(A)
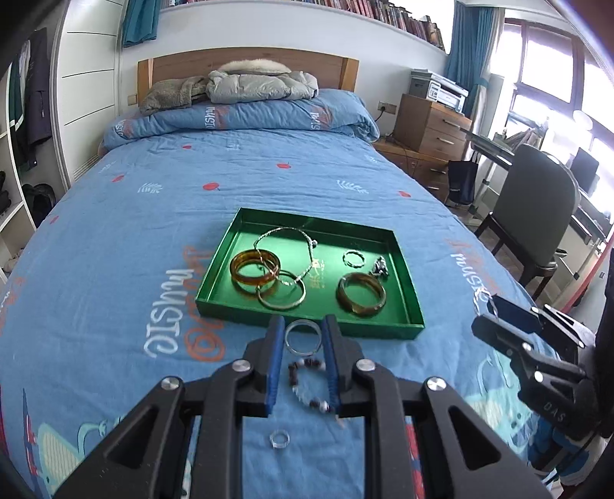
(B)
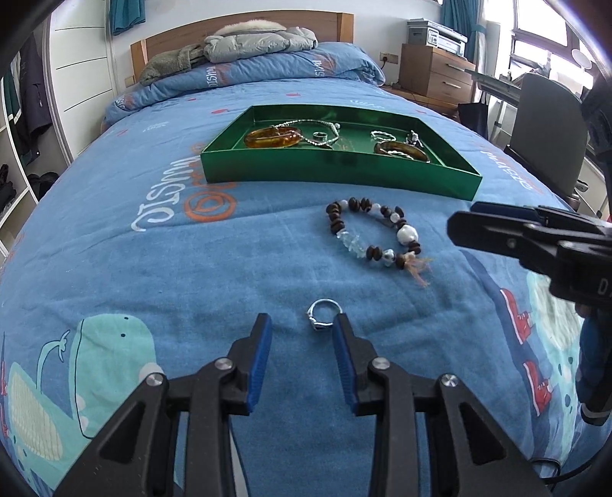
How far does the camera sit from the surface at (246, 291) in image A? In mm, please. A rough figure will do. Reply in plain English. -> The distance from the camera to the surface at (246, 291) in image A is 326 millimeters.
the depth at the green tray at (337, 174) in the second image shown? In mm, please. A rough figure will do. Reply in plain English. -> The depth of the green tray at (337, 174) in the second image shown is 212 millimeters.
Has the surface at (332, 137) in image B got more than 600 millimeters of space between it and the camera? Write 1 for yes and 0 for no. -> 0
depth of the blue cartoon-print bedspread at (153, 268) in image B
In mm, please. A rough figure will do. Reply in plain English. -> Along the camera's viewing axis, the blue cartoon-print bedspread at (153, 268) in image B is 155 millimeters out.
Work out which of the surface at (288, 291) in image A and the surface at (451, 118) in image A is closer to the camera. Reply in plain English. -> Between the surface at (288, 291) in image A and the surface at (451, 118) in image A, the one that comes first in depth is the surface at (288, 291) in image A.
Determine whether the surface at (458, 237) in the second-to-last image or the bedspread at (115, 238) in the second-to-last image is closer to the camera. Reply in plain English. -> Looking at the surface at (458, 237) in the second-to-last image and the bedspread at (115, 238) in the second-to-last image, what sits nearer the lens is the bedspread at (115, 238) in the second-to-last image.
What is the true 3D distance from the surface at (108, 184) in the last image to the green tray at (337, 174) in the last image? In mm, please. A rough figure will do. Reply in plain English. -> distance from the surface at (108, 184) in the last image to the green tray at (337, 174) in the last image is roughly 338 millimeters
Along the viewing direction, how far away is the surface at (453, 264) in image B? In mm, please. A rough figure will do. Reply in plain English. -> The depth of the surface at (453, 264) in image B is 153 millimeters.
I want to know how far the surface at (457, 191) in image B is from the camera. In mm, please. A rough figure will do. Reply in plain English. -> From where the picture was taken, the surface at (457, 191) in image B is about 208 millimeters away.
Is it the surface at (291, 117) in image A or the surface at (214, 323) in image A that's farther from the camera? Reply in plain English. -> Checking the surface at (291, 117) in image A against the surface at (214, 323) in image A, the farther from the camera turns out to be the surface at (291, 117) in image A.
